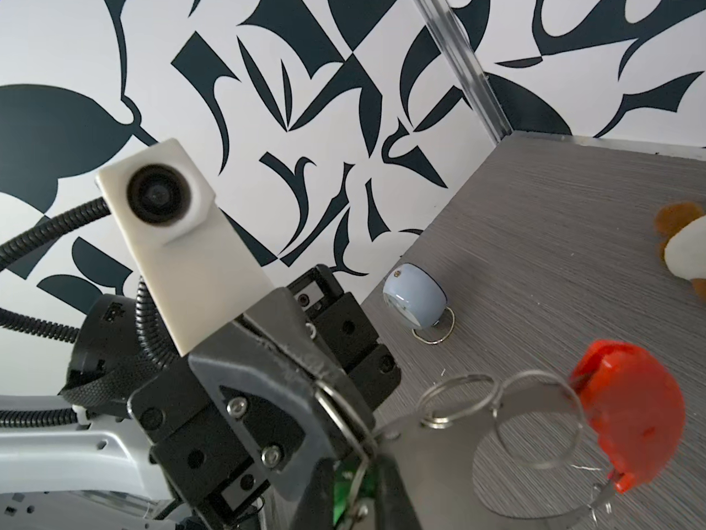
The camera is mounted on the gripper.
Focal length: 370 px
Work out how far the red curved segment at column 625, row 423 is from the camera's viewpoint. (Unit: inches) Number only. 4.0
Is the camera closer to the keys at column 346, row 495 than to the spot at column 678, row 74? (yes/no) yes
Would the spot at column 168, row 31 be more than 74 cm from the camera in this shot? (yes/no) no
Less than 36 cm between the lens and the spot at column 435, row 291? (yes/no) no
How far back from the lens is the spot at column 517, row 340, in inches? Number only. 17.5
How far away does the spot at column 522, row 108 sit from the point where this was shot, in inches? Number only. 26.1
